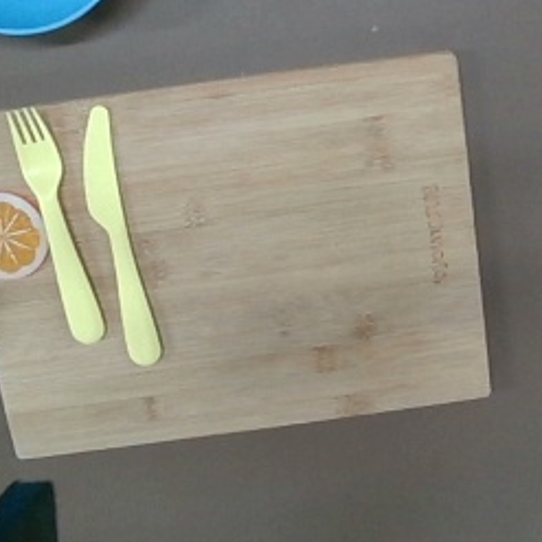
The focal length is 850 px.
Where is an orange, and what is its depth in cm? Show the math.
Pixel: (1, 235)
Endpoints: (3, 194), (3, 277)
Apparent size = 277 - 194 = 83 px
True size ≈ 5.5 cm
Depth = focal length * true size / apparent size = 850 * 5.5 / 83 = 56.3 cm
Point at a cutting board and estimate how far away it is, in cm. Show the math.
Pixel: (299, 202)
Endpoints: (208, 84), (252, 428)
Apparent size = sqrt((252 - 208)^2 + (428 - 84)^2) = 347 px
True size ≈ 23.6 cm
Depth = focal length * true size / apparent size = 850 * 23.6 / 347 = 57.8 cm
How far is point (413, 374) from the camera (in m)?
0.58
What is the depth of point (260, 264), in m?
0.56
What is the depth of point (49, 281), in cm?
55.5
